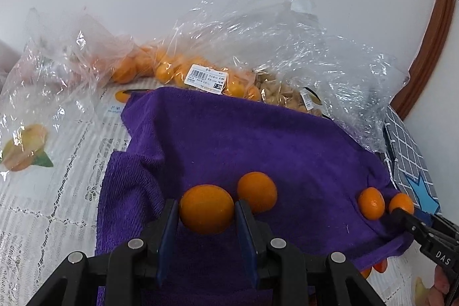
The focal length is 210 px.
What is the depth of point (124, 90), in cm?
25.9
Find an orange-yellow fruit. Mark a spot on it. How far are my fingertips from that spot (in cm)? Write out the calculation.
Where the fingertips would meet: pixel (205, 205), depth ≈ 13.1 cm
Orange-yellow fruit: pixel (206, 206), depth ≈ 11.4 cm
Ahead = object depth - fingertip depth = 11.4 - 13.1 = -1.7 cm
Right of the fingertips ≈ 0.0 cm
Down from the fingertips ≈ -0.4 cm
Distance = √(ahead² + right² + down²) = √((-1.7)² + 0.0² + (-0.4)²) = 1.7 cm
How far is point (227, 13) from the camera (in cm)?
29.0
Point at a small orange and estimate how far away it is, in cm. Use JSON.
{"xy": [370, 200], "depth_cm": 17.5}
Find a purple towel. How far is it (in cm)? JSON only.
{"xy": [189, 139], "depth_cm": 21.2}
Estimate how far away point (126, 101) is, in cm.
24.3
